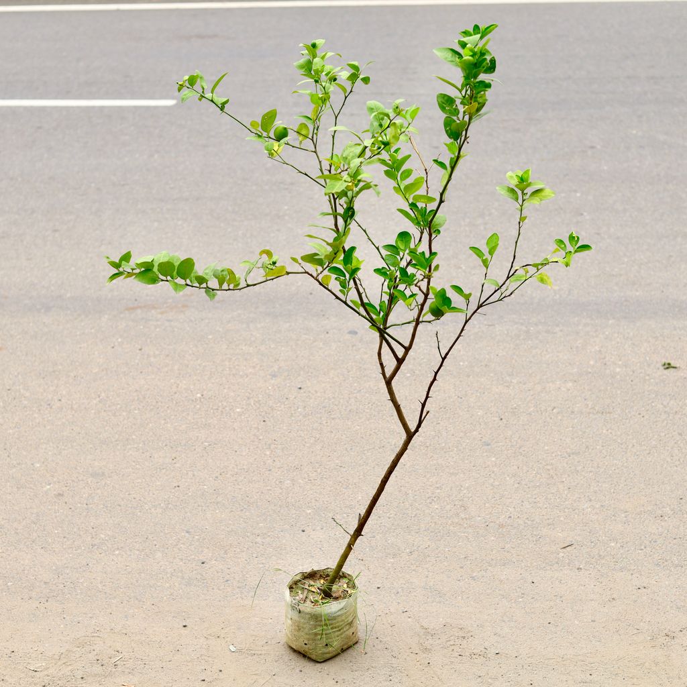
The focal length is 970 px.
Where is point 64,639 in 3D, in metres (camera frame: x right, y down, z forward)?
(-1.05, 1.11, 3.62)

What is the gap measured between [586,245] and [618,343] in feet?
8.44

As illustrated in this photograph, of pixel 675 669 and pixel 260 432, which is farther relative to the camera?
pixel 260 432

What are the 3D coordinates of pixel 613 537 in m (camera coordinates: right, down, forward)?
(1.15, 0.82, 4.10)

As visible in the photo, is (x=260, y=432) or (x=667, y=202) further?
(x=667, y=202)

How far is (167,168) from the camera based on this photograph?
295 inches

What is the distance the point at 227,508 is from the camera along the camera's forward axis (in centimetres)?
430

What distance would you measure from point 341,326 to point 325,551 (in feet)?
6.25

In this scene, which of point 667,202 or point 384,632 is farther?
point 667,202

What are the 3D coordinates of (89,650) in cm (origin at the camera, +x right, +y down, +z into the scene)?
(-94, 113, 357)

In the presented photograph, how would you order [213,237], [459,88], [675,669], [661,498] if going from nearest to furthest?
[459,88], [675,669], [661,498], [213,237]

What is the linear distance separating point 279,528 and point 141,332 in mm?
1913

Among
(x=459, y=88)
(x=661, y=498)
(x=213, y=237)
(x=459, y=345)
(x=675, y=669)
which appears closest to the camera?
(x=459, y=88)

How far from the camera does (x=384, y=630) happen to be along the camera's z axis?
366 centimetres

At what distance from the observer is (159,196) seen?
707cm

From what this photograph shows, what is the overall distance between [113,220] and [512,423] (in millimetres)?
3369

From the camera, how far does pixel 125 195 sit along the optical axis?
23.3 feet

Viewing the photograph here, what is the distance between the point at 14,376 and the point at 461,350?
2.47m

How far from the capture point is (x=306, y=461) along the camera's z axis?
4.59 meters

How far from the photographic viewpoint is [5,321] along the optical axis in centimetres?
577

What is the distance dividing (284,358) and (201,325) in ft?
2.06

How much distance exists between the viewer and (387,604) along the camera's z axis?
378 centimetres

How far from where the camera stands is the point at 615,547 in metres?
4.05
